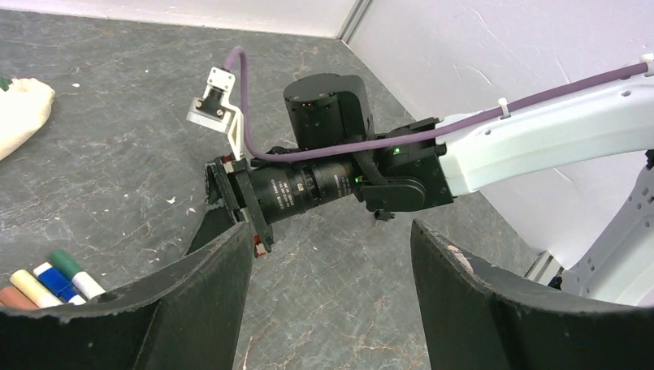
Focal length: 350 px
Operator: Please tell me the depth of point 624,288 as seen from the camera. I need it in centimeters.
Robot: That's 34.4 centimeters.
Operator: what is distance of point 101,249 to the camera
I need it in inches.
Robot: 13.5 inches from the camera.
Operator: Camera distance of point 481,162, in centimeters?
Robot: About 28.8 centimeters.
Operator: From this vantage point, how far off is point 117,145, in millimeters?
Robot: Its depth is about 420 millimeters.
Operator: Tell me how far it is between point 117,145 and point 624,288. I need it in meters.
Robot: Just about 0.575 meters.
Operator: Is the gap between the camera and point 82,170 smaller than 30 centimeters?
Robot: No.
